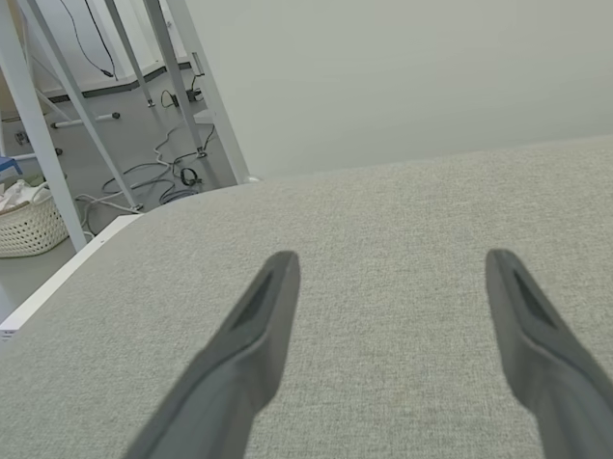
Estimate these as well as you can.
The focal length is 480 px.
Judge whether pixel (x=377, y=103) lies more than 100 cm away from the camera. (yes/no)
No.
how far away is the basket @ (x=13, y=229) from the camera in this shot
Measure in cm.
About 138.9 cm.
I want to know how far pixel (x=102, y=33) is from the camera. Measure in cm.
About 270.0 cm.
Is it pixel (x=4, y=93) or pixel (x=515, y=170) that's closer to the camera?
Pixel (x=515, y=170).
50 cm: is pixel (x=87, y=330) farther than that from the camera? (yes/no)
No.
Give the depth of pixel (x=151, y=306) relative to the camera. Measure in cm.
About 36.8 cm.
